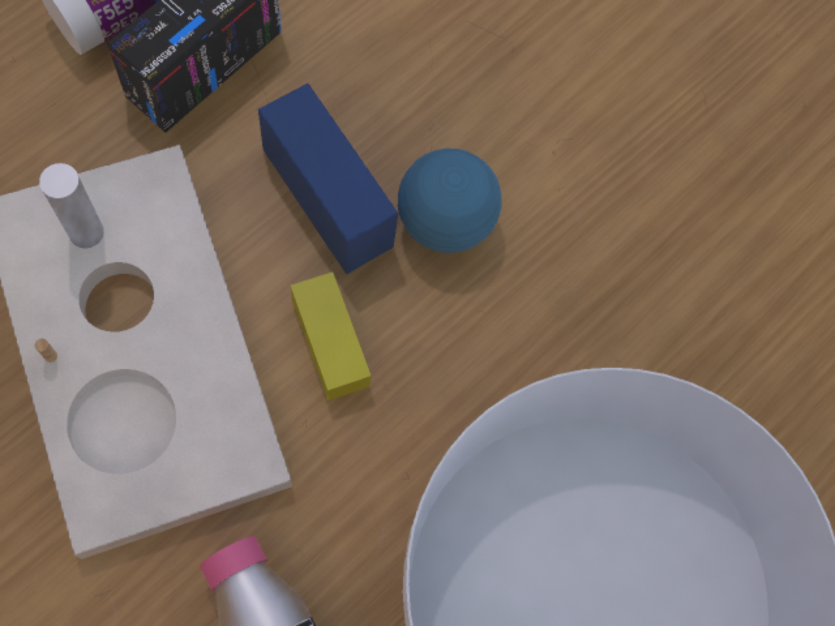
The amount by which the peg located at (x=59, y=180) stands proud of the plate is 64 mm.
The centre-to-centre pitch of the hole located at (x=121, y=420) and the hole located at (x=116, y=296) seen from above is 67 mm.
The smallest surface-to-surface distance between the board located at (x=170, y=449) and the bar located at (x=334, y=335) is 32 mm.
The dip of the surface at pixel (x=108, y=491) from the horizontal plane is 0°.
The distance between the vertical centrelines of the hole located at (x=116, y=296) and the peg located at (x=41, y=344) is 45 mm.
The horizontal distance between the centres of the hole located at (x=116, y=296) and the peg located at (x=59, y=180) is 41 mm.
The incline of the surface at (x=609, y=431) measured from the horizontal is 0°.
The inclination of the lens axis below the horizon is 71°.
